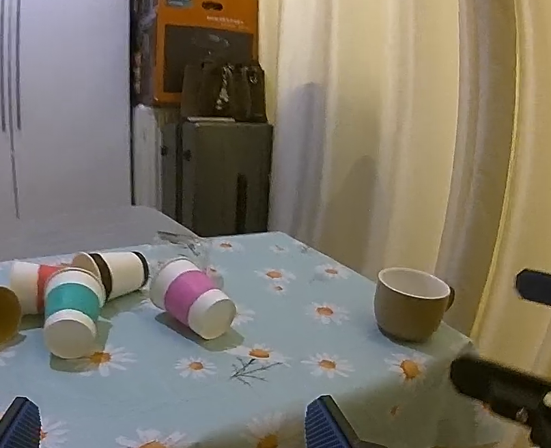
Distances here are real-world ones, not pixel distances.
Measured point to point, pixel (65, 191) and pixel (125, 85) are 0.52 meters apart.
The estimated depth of pixel (287, 74) from the camera is 1.40 meters.
Pixel (125, 85) is at a depth of 1.63 meters.
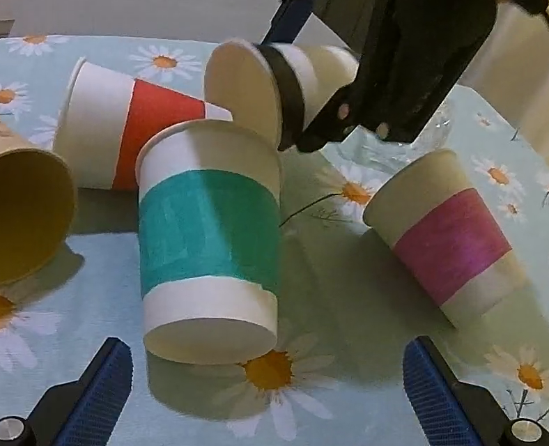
Measured point to point, pixel (405, 430) and pixel (102, 170) are 0.20 meters apart.
The estimated depth of pixel (364, 435) from the camera is 0.18 meters.
Pixel (102, 170) is at a depth of 0.20 meters.
